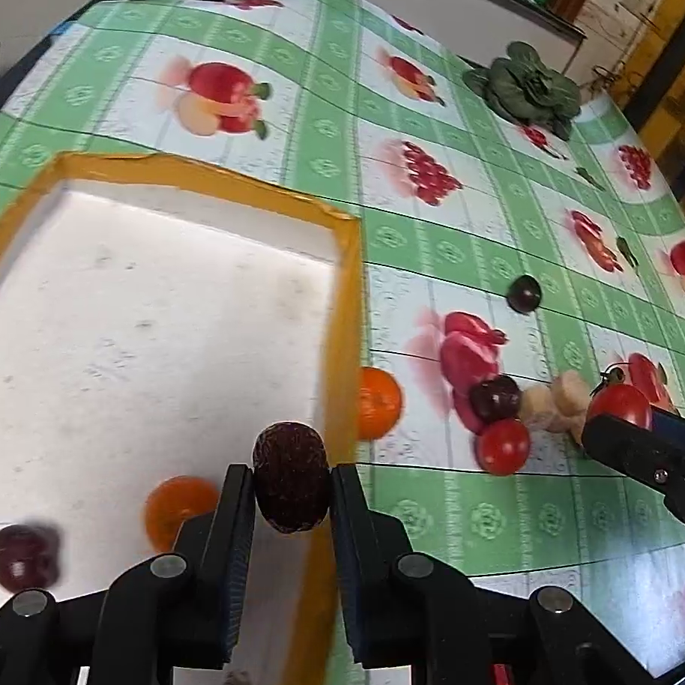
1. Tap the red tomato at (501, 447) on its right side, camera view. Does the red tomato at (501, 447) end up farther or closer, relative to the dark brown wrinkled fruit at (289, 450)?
closer
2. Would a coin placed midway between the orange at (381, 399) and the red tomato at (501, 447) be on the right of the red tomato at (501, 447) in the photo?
no
